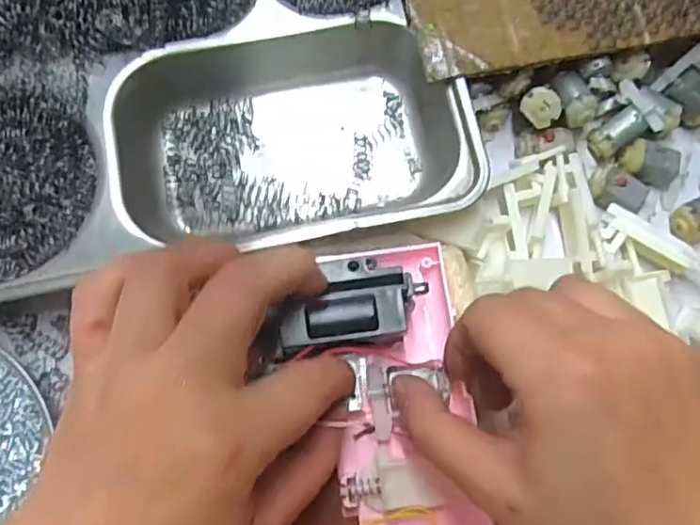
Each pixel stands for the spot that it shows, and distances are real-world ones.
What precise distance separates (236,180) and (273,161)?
2.1 cm

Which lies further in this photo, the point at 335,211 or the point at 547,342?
the point at 335,211

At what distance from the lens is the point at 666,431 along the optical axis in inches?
7.12

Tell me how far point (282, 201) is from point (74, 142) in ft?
0.333

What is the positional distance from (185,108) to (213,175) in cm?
3.8

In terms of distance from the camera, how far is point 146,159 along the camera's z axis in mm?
294

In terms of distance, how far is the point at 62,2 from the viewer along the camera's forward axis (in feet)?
0.918

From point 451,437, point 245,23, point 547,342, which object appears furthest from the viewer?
point 245,23

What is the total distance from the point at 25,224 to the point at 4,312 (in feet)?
0.193

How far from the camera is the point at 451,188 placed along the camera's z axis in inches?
10.92

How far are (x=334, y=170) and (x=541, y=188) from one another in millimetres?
105

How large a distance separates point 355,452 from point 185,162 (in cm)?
16.6

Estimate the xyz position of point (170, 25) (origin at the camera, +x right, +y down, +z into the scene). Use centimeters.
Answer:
(-8.7, -11.5, 29.3)

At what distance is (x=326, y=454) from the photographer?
0.227 meters

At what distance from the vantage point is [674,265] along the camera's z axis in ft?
0.968

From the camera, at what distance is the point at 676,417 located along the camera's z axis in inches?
7.23

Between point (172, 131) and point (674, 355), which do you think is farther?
point (172, 131)

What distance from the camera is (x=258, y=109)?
1.049ft

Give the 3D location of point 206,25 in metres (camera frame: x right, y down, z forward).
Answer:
(-0.070, -0.116, 0.294)

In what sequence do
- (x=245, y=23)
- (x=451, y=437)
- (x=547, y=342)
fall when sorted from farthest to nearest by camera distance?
(x=245, y=23) > (x=451, y=437) > (x=547, y=342)

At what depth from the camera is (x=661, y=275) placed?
0.299 metres

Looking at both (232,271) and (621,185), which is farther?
(621,185)

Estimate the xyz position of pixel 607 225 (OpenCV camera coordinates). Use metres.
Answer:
(0.129, -0.019, 0.302)
